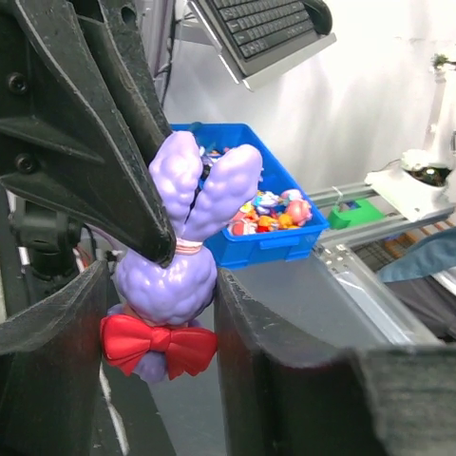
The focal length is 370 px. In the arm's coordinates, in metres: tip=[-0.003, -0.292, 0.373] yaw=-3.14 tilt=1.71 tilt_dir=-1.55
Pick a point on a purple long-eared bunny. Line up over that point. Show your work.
Purple long-eared bunny: at (172, 294)
Going straight down, the gripper lands at: (163, 274)
Error right in the picture ≈ 0.002 m
Error up in the picture ≈ -0.024 m
Picture right, in the arm's axes = (cos(yaw), sin(yaw)) = (cos(-3.14), sin(-3.14)) = (-1.000, -0.002)
Picture up, in the arm's axes = (-sin(yaw), cos(yaw)) = (0.002, -1.000)
Move = error right * picture right + error up * picture up = 0.002 * (-1.000, -0.002) + (-0.024) * (0.002, -1.000) = (-0.002, 0.024) m
Target = tip + move = (-0.003, -0.292) + (-0.002, 0.024) = (-0.005, -0.268) m
Length of the move = sqrt((-0.002)^2 + 0.024^2) = 0.024 m
Lined up to begin with (within 0.02 m)? 0.024 >= 0.02, so no
